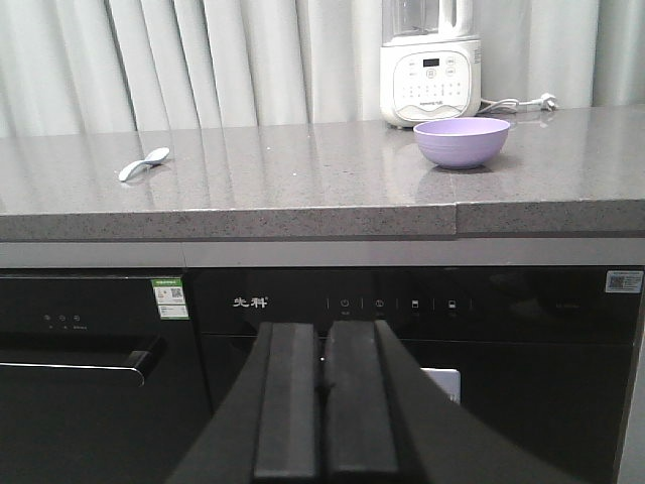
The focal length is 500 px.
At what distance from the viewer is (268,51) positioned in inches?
47.10

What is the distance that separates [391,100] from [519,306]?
1.713 feet

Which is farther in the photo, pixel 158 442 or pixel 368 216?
pixel 158 442

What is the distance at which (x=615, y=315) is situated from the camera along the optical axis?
61.1cm

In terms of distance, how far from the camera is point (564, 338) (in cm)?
63.2

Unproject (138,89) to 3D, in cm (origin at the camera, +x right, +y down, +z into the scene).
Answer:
(-46.2, -34.4, 127.1)

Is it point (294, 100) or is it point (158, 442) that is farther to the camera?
point (294, 100)

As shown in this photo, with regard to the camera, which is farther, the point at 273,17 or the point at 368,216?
the point at 273,17

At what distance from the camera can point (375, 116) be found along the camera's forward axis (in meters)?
1.186

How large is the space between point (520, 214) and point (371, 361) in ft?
1.728

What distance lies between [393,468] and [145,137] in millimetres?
1231

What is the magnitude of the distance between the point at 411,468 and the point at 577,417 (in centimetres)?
72.0

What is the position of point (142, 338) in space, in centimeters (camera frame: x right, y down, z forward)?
(-26.5, 16.9, 74.4)

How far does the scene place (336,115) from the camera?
3.958 feet

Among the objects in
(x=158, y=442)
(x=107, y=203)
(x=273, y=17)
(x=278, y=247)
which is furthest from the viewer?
(x=273, y=17)

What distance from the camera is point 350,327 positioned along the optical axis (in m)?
0.111

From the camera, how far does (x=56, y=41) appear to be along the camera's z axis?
1292 millimetres

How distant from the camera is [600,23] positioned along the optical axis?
106.2 centimetres

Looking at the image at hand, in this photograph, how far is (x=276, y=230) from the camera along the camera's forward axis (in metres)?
0.638

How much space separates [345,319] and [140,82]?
90.0cm

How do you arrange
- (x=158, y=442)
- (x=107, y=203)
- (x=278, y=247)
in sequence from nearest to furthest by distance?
(x=278, y=247) < (x=107, y=203) < (x=158, y=442)

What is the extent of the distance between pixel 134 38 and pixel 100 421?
2.897 feet

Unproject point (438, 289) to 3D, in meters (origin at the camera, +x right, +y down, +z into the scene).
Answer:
(0.152, 0.084, 0.644)
